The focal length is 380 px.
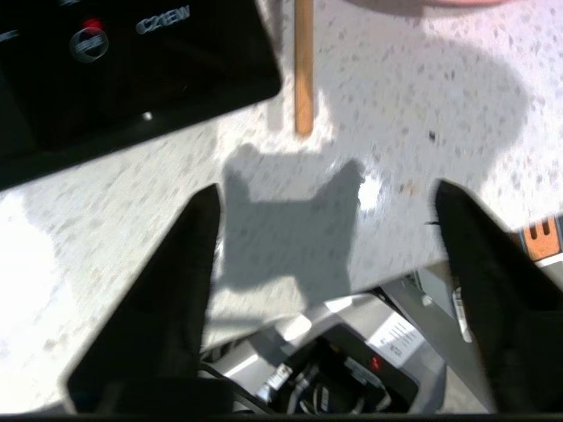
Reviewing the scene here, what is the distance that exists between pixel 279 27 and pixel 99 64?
0.078m

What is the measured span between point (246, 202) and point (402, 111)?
8.4 centimetres

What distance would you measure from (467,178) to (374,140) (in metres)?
0.050

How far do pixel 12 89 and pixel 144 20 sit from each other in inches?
2.44

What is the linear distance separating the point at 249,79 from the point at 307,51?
0.029m

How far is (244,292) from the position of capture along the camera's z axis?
0.603 ft

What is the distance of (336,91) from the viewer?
0.567 feet

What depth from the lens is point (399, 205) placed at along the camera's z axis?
0.593 feet

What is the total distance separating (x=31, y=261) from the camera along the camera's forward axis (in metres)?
0.178

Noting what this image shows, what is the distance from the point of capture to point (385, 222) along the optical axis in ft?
0.595

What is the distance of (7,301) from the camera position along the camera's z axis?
179mm

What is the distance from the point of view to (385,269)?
7.27 inches

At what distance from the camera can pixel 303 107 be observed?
16.9cm

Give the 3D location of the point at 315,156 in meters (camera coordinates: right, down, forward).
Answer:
(0.016, -0.025, 0.176)

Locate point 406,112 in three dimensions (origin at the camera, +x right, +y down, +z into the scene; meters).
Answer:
(0.058, -0.046, 0.175)

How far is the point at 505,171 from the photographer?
0.592 ft

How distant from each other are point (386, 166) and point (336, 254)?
48mm

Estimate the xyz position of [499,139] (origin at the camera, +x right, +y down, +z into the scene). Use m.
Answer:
(0.105, -0.034, 0.178)
